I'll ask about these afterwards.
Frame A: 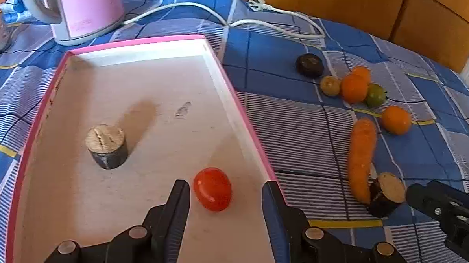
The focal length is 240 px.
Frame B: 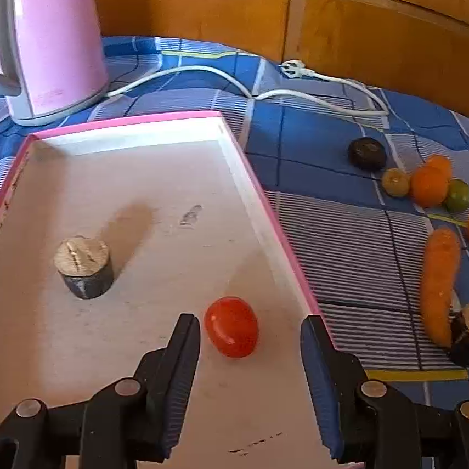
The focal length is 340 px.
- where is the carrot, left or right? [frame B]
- right
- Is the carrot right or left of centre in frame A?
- right
